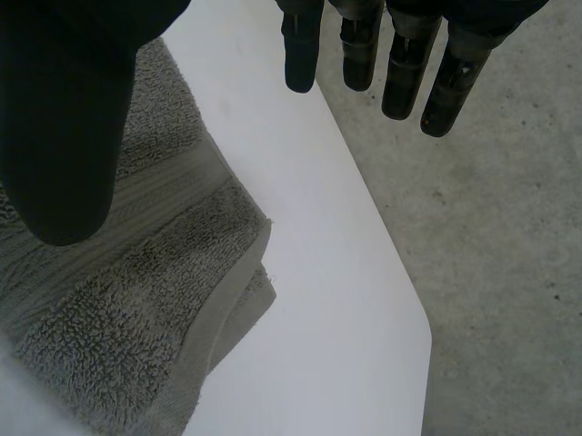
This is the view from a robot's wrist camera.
Prompt: Depth-wise, how much farther is the surface at (563, 32) than the surface at (345, 356) in cm?
Response: Around 12.8 centimeters, I think.

Prompt: Depth-wise, how much farther is the surface at (552, 283) than the surface at (160, 203) in cm?
Response: Around 35.6 centimeters, I think.

Prompt: Depth-wise, how much farther is the surface at (384, 143) than the surface at (225, 368) in cm?
Response: Around 40.5 centimeters, I think.

